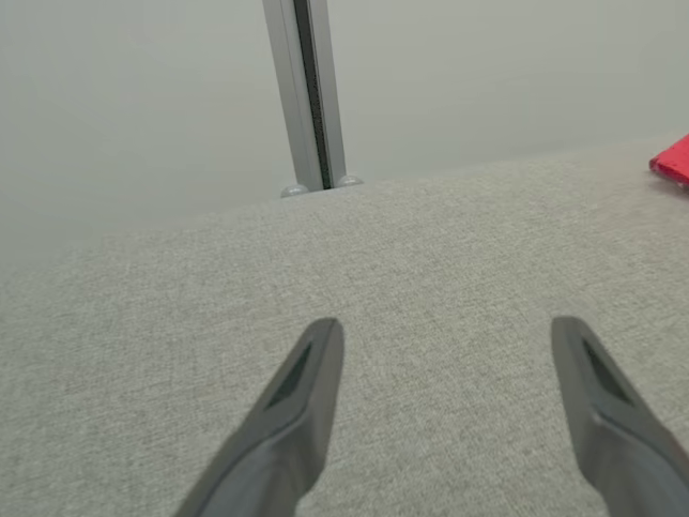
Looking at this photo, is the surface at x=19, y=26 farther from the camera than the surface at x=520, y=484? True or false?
true
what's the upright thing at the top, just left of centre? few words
Metal post with a dark slot
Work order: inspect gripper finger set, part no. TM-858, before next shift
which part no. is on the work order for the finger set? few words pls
Part no. TM-858
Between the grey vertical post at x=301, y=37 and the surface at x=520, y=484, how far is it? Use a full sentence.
The estimated distance from the grey vertical post at x=301, y=37 to the surface at x=520, y=484 is 600 mm.
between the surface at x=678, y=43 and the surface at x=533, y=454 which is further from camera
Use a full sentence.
Of the surface at x=678, y=43 and the surface at x=533, y=454, the camera is farther from the surface at x=678, y=43.
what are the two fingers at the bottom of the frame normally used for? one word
Gripping
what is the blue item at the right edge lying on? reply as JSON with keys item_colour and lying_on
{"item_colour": "red, not blue", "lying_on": "light grey speckled surface"}
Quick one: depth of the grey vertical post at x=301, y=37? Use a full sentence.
The z-distance from the camera to the grey vertical post at x=301, y=37 is 636 mm.
